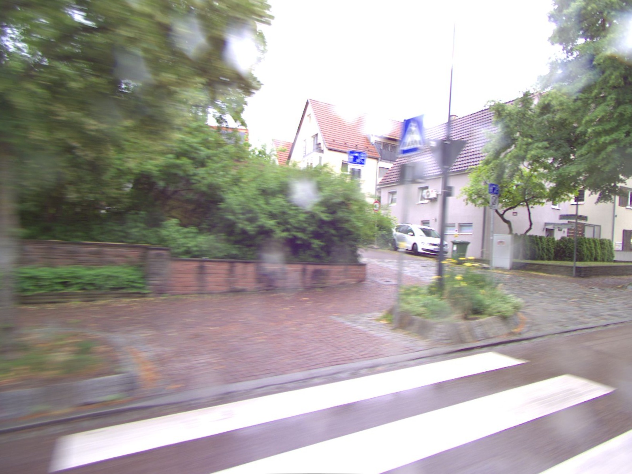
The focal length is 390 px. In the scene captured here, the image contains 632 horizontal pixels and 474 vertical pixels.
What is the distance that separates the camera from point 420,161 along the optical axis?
618 cm

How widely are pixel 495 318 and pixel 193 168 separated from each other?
7.54m

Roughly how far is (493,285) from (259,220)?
549cm

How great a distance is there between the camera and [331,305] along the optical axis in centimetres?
821

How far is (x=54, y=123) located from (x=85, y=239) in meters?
4.27

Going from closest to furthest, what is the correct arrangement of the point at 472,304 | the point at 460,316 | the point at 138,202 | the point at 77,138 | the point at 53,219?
the point at 77,138
the point at 460,316
the point at 472,304
the point at 53,219
the point at 138,202

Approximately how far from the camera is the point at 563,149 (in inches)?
586

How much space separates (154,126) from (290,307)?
428cm

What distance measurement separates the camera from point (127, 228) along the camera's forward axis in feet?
29.9

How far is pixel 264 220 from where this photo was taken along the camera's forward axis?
8.93m

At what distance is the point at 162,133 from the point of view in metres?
5.02

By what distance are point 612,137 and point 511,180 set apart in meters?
7.63

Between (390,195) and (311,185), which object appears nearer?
(311,185)

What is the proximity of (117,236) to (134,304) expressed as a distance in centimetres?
208

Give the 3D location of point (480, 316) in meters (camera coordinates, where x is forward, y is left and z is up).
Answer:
(6.58, -2.79, -1.29)

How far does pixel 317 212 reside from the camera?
30.8ft

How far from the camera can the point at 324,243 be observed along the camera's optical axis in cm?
1093

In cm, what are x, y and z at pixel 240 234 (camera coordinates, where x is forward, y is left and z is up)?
(969, 188, 6)

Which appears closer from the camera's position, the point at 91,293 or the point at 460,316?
the point at 460,316

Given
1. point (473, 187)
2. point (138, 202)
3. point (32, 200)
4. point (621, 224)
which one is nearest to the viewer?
point (32, 200)

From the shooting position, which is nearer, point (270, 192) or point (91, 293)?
point (91, 293)

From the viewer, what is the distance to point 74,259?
8.32 meters

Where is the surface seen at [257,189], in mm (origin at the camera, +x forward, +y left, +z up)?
(9873, 1480, 1165)
